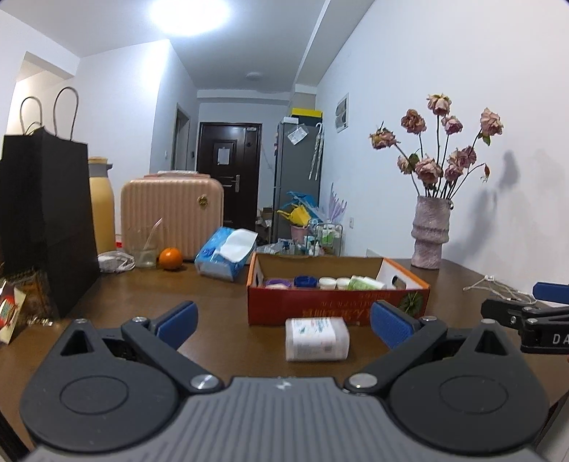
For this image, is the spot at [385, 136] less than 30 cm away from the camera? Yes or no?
no
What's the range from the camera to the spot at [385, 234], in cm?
That's 160.0 cm.
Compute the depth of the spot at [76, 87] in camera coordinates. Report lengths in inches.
Roughly 90.7 in from the viewpoint.
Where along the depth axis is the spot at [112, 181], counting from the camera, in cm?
Its depth is about 256.6 cm.
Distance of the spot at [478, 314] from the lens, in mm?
That's 463 mm.
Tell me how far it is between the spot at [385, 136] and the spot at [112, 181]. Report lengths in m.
Straight line: 2.920 m.
